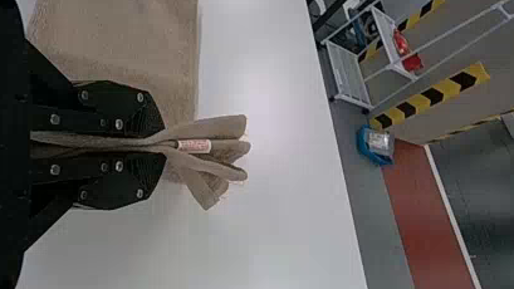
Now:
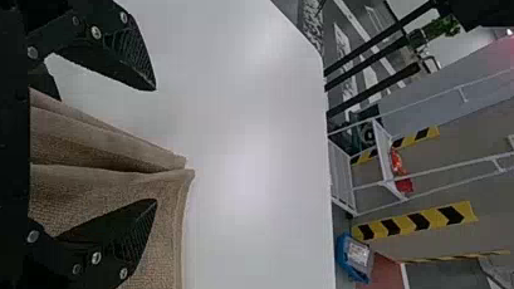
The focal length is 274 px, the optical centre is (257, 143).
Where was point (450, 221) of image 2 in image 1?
[463, 87]
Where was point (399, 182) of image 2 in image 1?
[406, 61]
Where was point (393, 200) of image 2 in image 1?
[405, 82]
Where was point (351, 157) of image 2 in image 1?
[358, 55]
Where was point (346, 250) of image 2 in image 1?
[366, 140]
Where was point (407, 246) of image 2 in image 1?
[427, 124]
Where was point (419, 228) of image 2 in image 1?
[433, 102]
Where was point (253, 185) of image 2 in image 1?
[242, 36]
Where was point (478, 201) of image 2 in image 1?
[489, 58]
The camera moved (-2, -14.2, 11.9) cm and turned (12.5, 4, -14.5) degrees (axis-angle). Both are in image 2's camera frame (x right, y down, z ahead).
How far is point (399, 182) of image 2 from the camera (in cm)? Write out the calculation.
Match in image 1: (406, 61)
Lens distortion: small
With the camera's turn undone = (406, 61) rotated by (-12.5, -4, 14.5) degrees = (386, 159)
Parallax in y = 159 - 182 = -23 px
Pixels from centre = 159 - 143 = 16 px
Depth = (focal length × move down - pixels from centre × move ahead) / parallax = (274 × (-14.2) - 16 × 11.9) / (-23) = (-3890.8 - 190.4) / (-23) = -4081.2 / (-23) = 177.4 cm
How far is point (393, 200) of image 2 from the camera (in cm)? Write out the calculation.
Match in image 1: (405, 82)
Lens distortion: small
With the camera's turn undone = (405, 82) rotated by (-12.5, -4, 14.5) degrees = (383, 178)
Parallax in y = 178 - 200 = -22 px
Pixels from centre = 178 - 143 = 35 px
Depth = (focal length × move down - pixels from centre × move ahead) / parallax = (274 × (-14.2) - 35 × 11.9) / (-22) = (-3890.8 - 416.5) / (-22) = -4307.3 / (-22) = 195.8 cm
